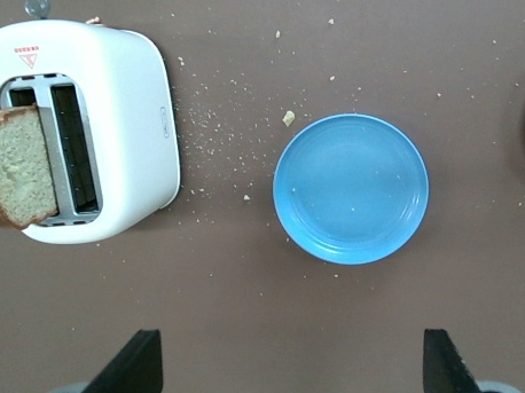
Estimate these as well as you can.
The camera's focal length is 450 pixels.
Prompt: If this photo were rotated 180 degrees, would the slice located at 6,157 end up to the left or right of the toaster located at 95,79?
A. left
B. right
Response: B

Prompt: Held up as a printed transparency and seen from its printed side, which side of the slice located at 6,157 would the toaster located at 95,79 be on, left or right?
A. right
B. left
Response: A

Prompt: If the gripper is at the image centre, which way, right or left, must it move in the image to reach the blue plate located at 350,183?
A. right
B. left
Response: A

